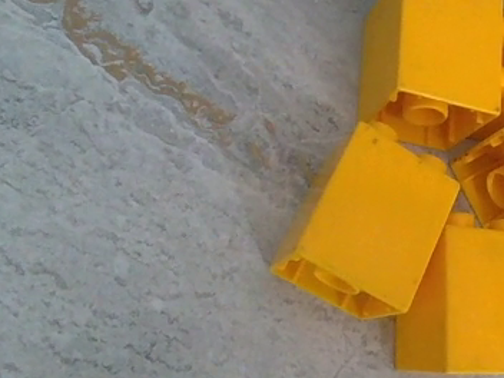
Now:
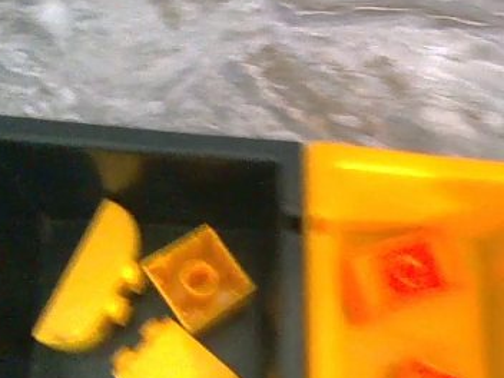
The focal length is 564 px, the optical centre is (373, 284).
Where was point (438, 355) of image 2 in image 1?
out of view
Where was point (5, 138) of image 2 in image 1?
out of view
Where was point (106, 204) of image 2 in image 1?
out of view
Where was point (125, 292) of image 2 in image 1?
out of view
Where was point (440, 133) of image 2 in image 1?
out of view
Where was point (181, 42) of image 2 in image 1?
out of view
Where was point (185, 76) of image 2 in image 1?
out of view
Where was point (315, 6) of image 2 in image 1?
out of view
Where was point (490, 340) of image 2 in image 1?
out of view
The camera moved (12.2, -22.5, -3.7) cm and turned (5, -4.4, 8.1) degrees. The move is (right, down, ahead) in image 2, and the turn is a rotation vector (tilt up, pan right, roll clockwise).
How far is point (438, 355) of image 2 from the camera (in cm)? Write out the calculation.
Match in image 1: out of view, so can't triangulate
Depth by eye ~ 29.4 cm
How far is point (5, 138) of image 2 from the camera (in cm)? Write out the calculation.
Match in image 1: out of view, so can't triangulate
Depth by eye ~ 18.9 cm
